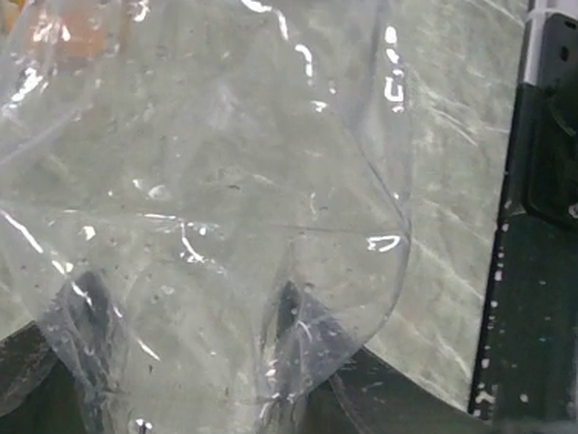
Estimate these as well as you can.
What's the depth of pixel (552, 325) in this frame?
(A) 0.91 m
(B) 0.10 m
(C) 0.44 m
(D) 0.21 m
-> (C) 0.44 m
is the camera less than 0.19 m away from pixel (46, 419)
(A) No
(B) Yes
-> (B) Yes
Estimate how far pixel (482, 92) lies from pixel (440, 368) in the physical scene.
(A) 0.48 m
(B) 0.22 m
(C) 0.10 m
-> (B) 0.22 m
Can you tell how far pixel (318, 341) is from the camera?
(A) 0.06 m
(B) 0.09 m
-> (B) 0.09 m
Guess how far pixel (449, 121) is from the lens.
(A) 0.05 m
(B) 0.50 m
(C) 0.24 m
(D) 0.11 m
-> (B) 0.50 m
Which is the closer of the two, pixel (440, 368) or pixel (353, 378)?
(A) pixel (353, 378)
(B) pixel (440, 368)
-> (A) pixel (353, 378)
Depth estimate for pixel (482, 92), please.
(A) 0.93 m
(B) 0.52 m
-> (B) 0.52 m
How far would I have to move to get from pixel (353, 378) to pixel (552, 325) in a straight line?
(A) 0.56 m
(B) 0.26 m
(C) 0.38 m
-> (C) 0.38 m
